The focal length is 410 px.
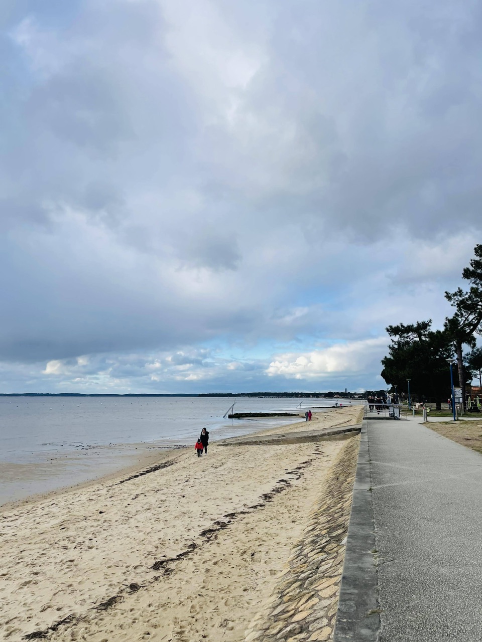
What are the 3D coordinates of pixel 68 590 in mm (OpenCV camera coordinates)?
(-2753, 4295, 6504)

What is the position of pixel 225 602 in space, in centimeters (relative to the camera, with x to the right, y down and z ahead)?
(-20, 377, 546)

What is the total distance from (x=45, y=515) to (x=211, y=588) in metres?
8.03

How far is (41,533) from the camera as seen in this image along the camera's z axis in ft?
32.4

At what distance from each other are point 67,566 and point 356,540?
18.3ft

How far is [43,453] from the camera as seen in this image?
28.9 m

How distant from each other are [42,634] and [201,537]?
11.1ft

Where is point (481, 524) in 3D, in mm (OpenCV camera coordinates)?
(3224, 2733, 5473)

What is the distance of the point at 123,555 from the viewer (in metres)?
7.67

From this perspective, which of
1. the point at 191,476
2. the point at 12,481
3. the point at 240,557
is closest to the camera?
the point at 240,557

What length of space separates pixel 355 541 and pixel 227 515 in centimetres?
532

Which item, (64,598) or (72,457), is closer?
(64,598)

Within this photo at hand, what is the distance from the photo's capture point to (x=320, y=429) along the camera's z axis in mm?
30000

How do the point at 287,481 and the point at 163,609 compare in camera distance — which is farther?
the point at 287,481

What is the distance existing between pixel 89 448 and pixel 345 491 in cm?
2754

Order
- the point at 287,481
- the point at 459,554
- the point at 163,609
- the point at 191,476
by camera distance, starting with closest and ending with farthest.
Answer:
the point at 459,554
the point at 163,609
the point at 287,481
the point at 191,476

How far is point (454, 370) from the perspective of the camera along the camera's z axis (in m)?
56.2

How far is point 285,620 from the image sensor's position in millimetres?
4066

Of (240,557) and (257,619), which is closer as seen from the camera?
(257,619)

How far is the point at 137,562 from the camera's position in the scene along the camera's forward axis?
287 inches

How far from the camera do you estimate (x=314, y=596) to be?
4.17 metres

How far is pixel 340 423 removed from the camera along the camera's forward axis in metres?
39.6

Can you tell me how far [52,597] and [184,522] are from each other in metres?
3.42
